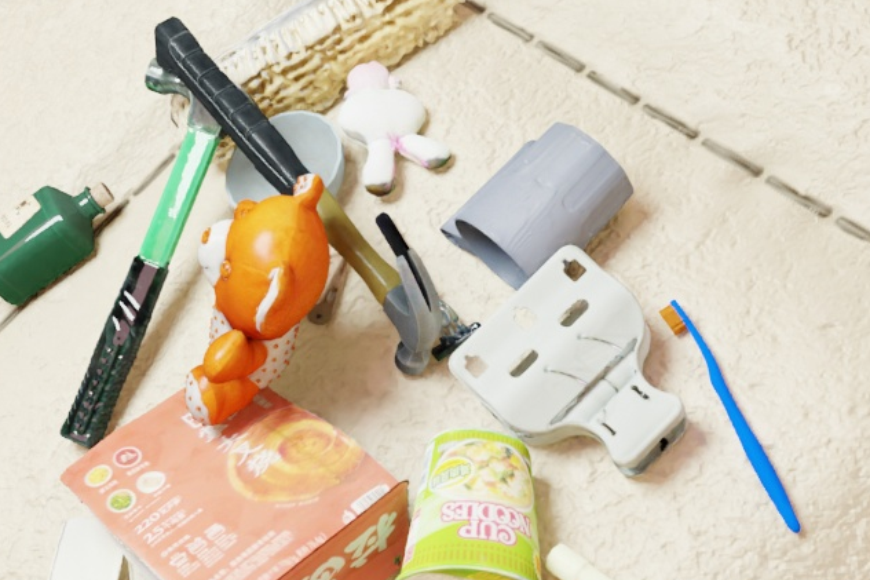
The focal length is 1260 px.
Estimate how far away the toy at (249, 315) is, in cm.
89.2
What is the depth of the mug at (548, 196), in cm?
93.3
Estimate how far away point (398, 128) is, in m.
1.017
